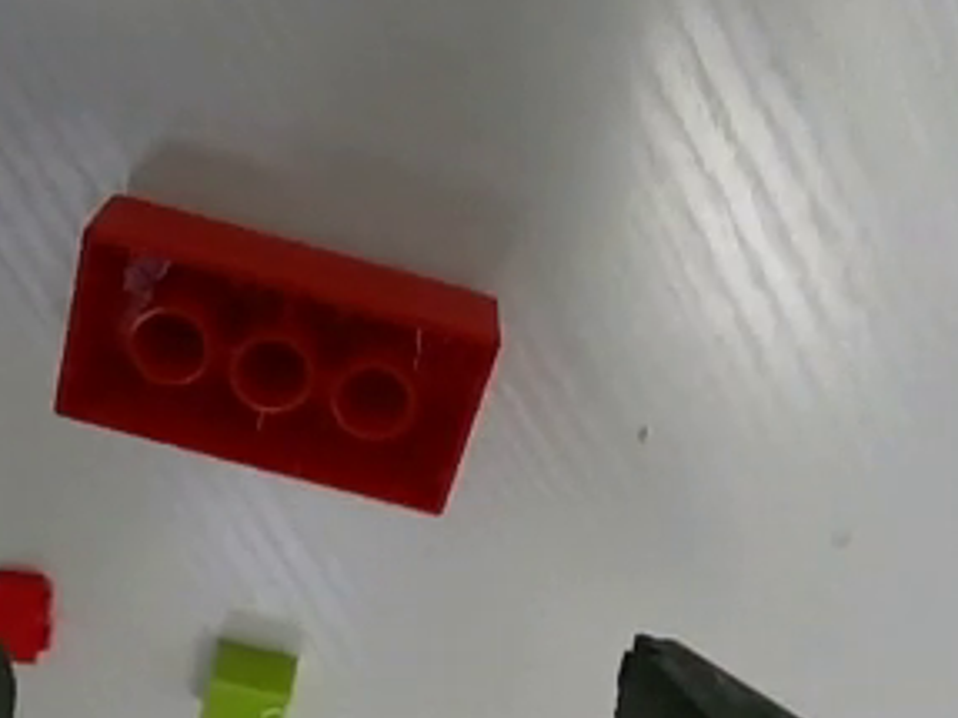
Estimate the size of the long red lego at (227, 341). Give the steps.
True size ≈ 6.4 cm
Edge pixels: (74, 299), (476, 410)
Size in pixels = √((476 - 74)² + (410 - 299)²) = 417 px
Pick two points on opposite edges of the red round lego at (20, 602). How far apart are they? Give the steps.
True size ≈ 1.7 cm
Edge pixels: (20, 569), (20, 659)
Size in pixels = 659 - 569 = 90 px
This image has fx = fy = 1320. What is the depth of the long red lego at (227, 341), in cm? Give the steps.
Depth = focal length · true size / size in pixels = 1320 · 6.4 / 417 = 20.3 cm
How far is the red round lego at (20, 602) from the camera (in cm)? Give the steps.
Depth = focal length · true size / size in pixels = 1320 · 1.7 / 90 = 24.9 cm
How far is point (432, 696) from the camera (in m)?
0.251
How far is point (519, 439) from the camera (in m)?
0.224
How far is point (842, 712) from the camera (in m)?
0.245
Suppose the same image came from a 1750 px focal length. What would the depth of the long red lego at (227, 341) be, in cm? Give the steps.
Depth = focal length · true size / size in pixels = 1750 · 6.4 / 417 = 26.9 cm
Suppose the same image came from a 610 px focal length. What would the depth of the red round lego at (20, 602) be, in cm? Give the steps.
Depth = focal length · true size / size in pixels = 610 · 1.7 / 90 = 11.5 cm
